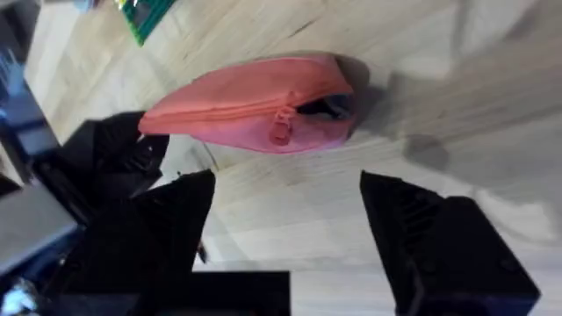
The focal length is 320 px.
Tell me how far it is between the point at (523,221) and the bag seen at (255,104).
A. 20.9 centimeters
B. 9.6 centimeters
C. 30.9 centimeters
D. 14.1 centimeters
A
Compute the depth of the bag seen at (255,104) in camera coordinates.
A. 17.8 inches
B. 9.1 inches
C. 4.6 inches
B
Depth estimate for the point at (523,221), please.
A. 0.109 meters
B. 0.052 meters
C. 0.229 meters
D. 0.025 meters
C
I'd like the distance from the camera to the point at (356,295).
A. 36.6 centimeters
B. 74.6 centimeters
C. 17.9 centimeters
A
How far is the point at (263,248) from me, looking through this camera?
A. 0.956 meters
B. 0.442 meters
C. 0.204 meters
B
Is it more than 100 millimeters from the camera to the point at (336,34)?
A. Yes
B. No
A
